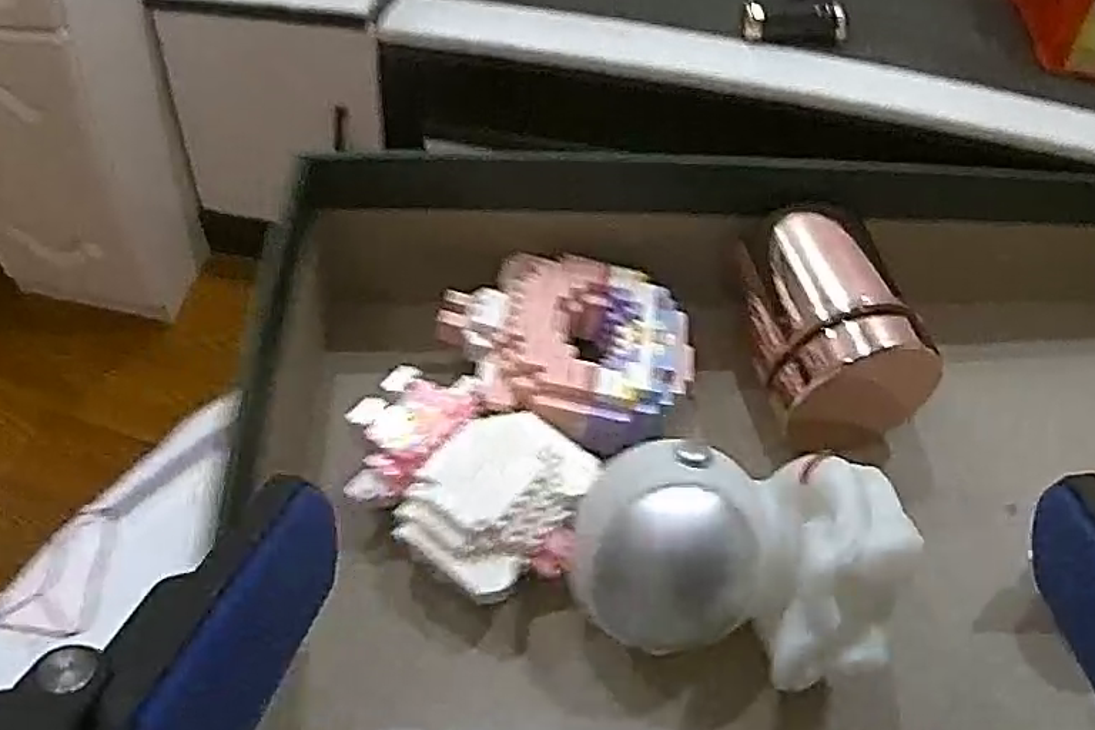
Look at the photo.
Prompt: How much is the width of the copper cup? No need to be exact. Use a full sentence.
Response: Measured across, the copper cup comes to 4 centimetres.

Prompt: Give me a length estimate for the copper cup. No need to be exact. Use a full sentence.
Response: End to end, the copper cup spans about 7 centimetres.

